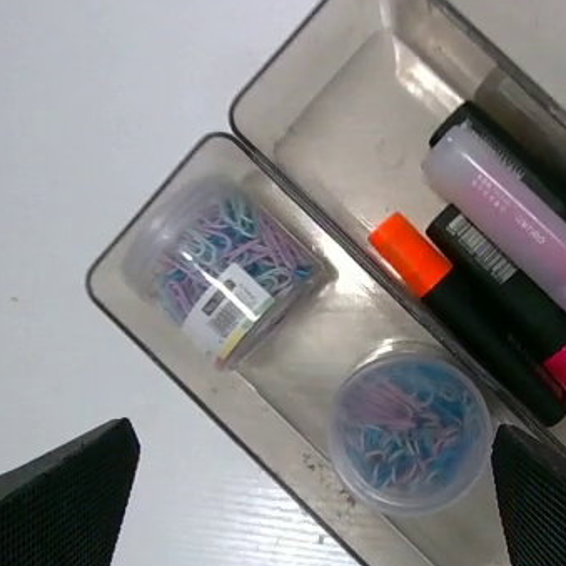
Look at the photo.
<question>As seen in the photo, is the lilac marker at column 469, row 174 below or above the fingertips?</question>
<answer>above</answer>
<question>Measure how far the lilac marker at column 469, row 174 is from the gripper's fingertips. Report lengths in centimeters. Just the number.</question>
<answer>14.3</answer>
